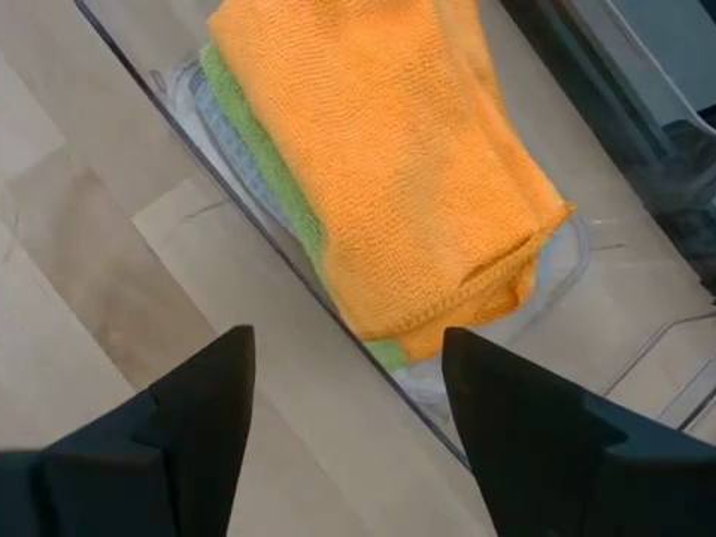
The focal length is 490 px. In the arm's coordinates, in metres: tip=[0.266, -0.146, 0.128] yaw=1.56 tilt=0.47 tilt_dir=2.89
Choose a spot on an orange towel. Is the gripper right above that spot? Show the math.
Orange towel: pixel (366, 76)
Spot straight below the gripper: (303, 332)
Offset right in the image ≈ 0.014 m
Offset up in the image ≈ 0.094 m
Image right, in the arm's axes = (cos(yaw), sin(yaw)) = (cos(1.56), sin(1.56)) = (0.011, 1.000)
Image up, in the arm's axes = (-sin(yaw), cos(yaw)) = (-1.000, 0.011)
Move = offset right × image right + offset up × image up = 0.014 × (0.011, 1.000) + 0.094 × (-1.000, 0.011) = (-0.094, 0.015) m
New position = tip + move = (0.266, -0.146) + (-0.094, 0.015) = (0.172, -0.131) m
Distance to move = √((-0.094)² + 0.015²) = 0.095 m
Lined up (within 0.02 m)? 0.095 ≥ 0.02, so no
